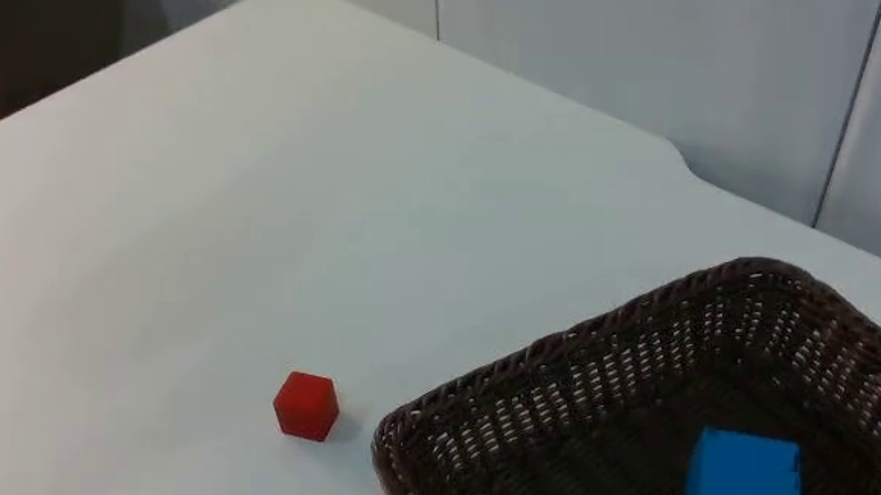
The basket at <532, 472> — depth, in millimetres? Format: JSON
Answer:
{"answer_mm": 547}
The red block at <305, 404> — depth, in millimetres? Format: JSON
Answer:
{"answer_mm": 564}
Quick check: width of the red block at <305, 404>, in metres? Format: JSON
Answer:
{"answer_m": 0.039}
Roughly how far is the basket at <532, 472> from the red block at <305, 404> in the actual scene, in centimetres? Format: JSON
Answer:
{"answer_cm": 14.3}
